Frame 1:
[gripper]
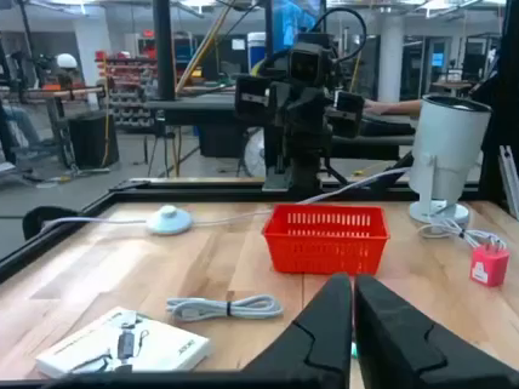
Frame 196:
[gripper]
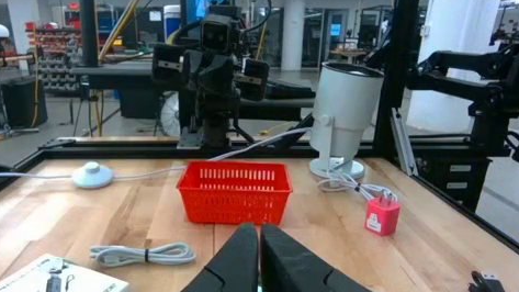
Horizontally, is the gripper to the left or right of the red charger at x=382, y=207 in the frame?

left

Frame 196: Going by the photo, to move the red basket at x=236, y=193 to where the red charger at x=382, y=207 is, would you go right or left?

right

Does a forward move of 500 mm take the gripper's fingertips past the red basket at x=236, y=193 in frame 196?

yes

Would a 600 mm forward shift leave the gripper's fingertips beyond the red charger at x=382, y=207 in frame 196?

yes

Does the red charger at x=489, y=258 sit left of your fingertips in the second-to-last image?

no

